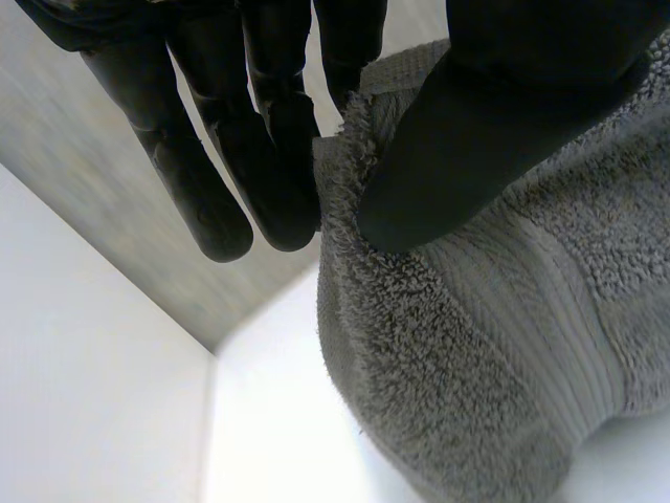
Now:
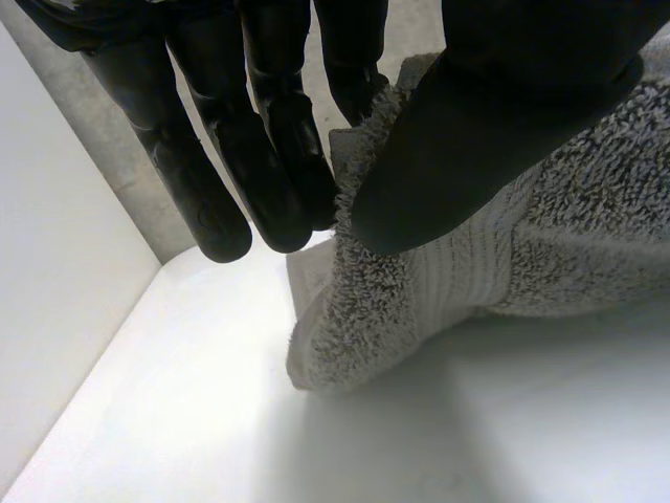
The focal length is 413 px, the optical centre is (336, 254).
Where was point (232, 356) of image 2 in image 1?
[331, 434]
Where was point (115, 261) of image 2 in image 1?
[183, 368]
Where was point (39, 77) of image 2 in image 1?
[75, 230]
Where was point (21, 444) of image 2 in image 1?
out of view
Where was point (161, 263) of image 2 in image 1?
[213, 354]
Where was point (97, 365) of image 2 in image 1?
[209, 465]
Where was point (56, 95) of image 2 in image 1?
[91, 240]
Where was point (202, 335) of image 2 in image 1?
[294, 419]
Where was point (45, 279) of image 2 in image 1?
[146, 407]
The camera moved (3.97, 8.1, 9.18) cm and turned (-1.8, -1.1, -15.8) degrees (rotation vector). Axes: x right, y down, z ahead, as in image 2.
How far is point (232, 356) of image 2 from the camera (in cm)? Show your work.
Match in image 1: (331, 434)
Lens distortion: small
Corrected for the turn = (331, 434) rotated by (1.8, 1.1, 15.8) degrees = (292, 412)
Parallax in x = 292 - 232 = 60 px
Pixels from centre = 292 - 336 = -44 px
Depth = (focal length * move right - pixels from centre * move ahead) / parallax = (413 * 3.97 - (-44) * 9.18) / 60 = (1639.61 - (-403.92)) / 60 = 2043.53 / 60 = 34.1 cm
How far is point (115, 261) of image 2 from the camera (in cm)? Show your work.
Match in image 1: (183, 368)
Lens distortion: small
Corrected for the turn = (183, 368) rotated by (1.8, 1.1, 15.8) degrees = (170, 309)
Parallax in x = 170 - 115 = 55 px
Pixels from centre = 170 - 336 = -166 px
Depth = (focal length * move right - pixels from centre * move ahead) / parallax = (413 * 3.97 - (-166) * 9.18) / 55 = (1639.61 - (-1523.88)) / 55 = 3163.49 / 55 = 57.5 cm
